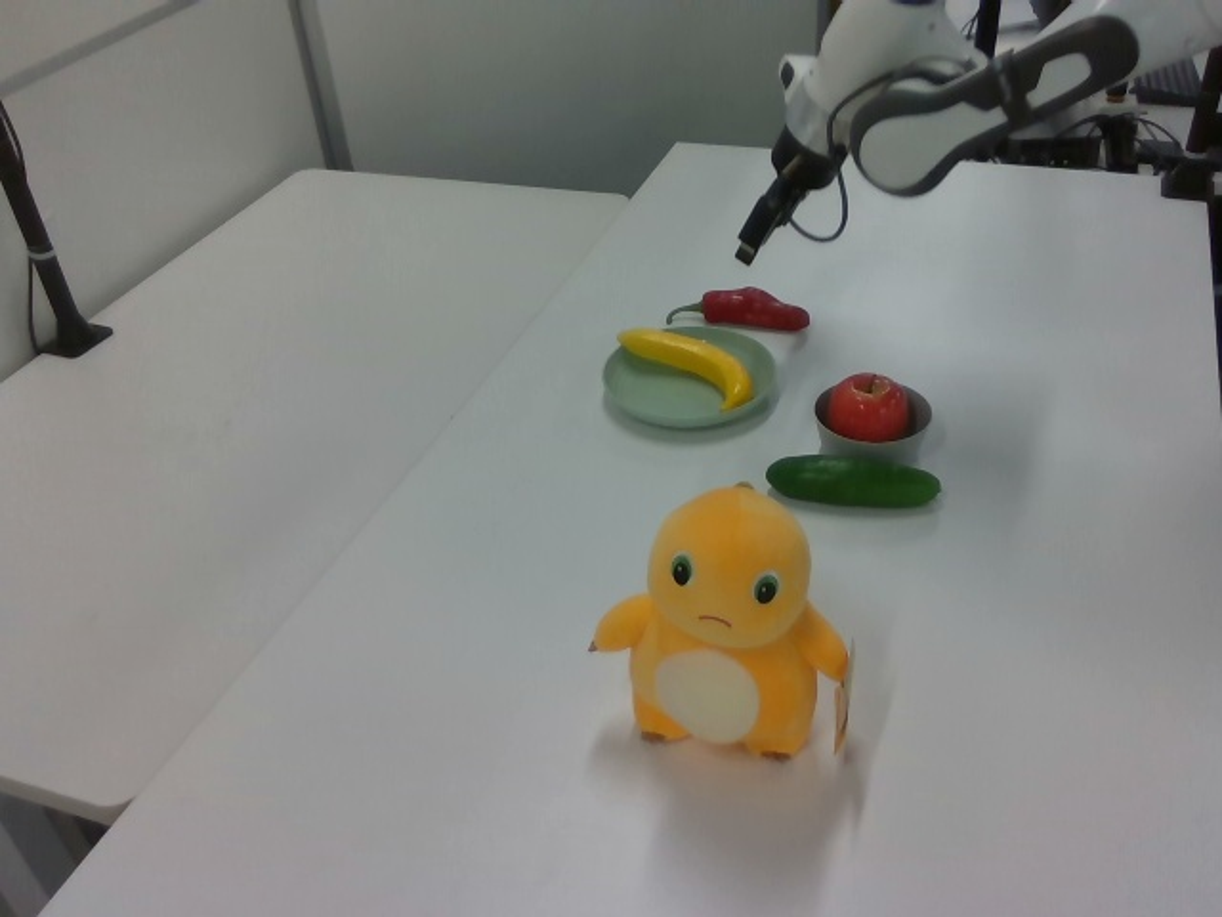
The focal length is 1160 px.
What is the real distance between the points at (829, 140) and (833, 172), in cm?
5.9
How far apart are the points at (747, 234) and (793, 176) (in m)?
0.08
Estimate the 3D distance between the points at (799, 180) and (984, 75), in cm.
27.4
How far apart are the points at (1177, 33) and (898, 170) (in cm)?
24.2
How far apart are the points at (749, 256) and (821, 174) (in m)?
0.13
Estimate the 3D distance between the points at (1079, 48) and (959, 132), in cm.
11.6
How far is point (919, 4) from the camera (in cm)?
105.8
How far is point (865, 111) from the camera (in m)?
1.06
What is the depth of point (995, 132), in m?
1.00
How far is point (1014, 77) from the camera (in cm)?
97.1
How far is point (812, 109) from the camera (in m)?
1.16
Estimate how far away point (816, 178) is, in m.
1.23
